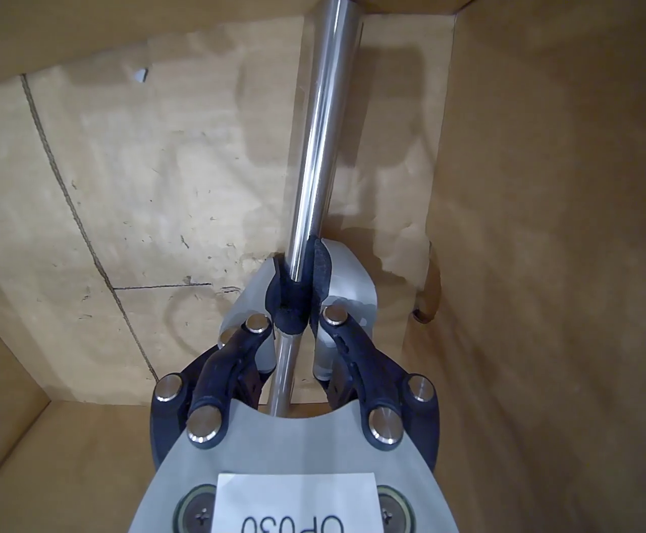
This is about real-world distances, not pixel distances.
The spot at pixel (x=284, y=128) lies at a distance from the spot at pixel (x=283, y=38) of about 10 centimeters.
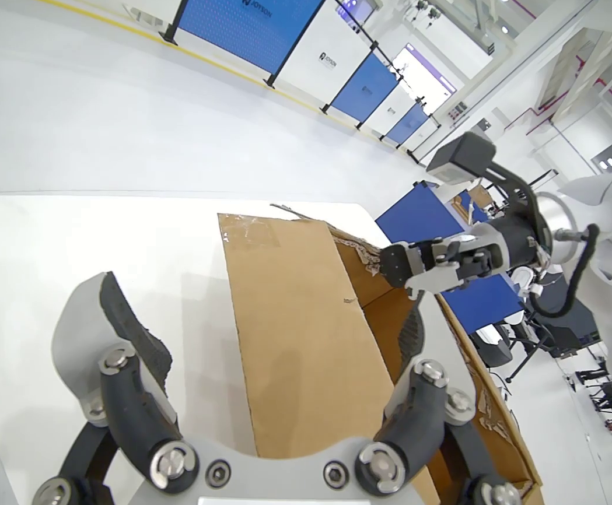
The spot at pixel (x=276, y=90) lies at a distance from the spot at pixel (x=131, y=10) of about 181 centimeters.
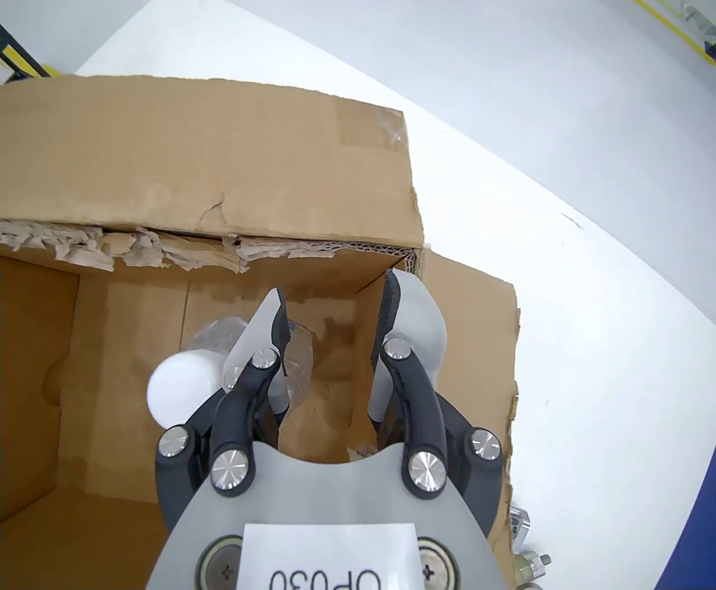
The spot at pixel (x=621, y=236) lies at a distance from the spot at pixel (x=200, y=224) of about 159 centimeters.
